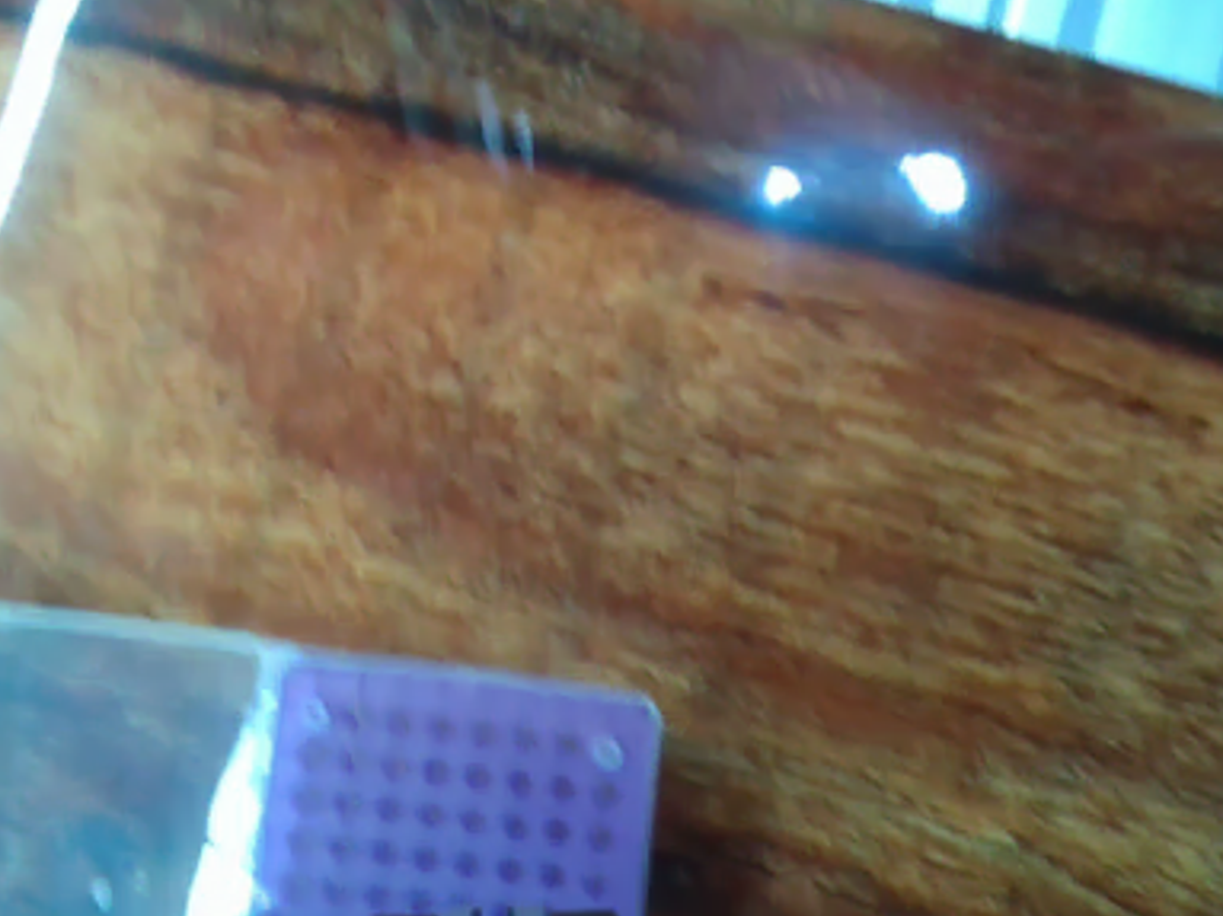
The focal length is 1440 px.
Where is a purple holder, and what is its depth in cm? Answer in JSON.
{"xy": [461, 789], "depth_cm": 30.1}
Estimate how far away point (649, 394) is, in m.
0.353
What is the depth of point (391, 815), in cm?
30.1
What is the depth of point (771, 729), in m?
0.343
